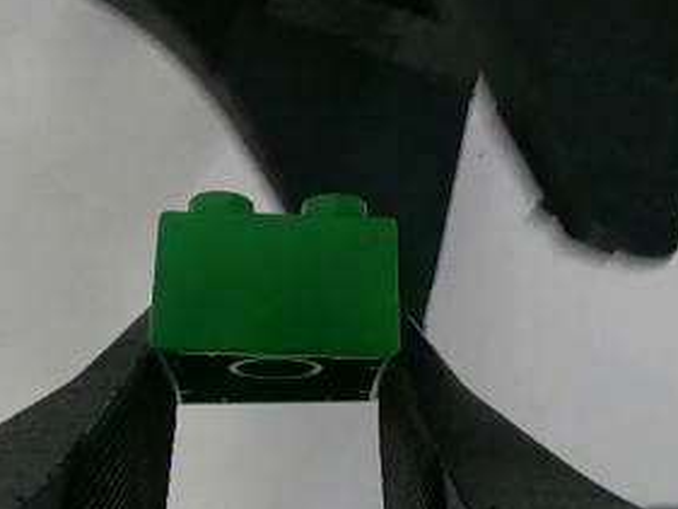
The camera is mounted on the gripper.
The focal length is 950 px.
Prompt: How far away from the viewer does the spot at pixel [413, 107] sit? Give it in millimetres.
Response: 206 millimetres

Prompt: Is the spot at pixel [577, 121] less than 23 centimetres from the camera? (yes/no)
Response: yes

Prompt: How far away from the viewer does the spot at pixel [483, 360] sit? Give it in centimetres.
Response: 41.2 centimetres

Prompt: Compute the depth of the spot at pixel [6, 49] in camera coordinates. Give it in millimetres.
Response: 393 millimetres

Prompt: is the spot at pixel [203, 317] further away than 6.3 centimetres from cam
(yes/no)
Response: yes

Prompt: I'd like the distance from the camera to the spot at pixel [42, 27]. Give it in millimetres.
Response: 399 millimetres

